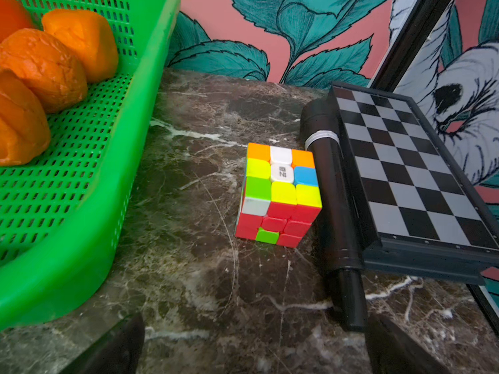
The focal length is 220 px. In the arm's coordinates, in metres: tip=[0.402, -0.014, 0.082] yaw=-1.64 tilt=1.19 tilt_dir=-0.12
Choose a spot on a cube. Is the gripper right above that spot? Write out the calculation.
Cube: at (278, 195)
Spot straight below the gripper: (238, 354)
Gap right in the picture ≈ 0.018 m
Gap up in the picture ≈ 0.079 m
Picture right, in the arm's axes = (cos(yaw), sin(yaw)) = (cos(-1.64), sin(-1.64)) = (-0.069, -0.998)
Picture up, in the arm's axes = (-sin(yaw), cos(yaw)) = (0.998, -0.069)
Move = gap right × picture right + gap up × picture up = 0.018 × (-0.069, -0.998) + 0.079 × (0.998, -0.069) = (0.078, -0.023) m
Target = tip + move = (0.402, -0.014) + (0.078, -0.023) = (0.480, -0.037) m
Distance to move = √(0.078² + (-0.023)²) = 0.081 m
Lined up (within 0.02 m)? 0.081 ≥ 0.02, so no
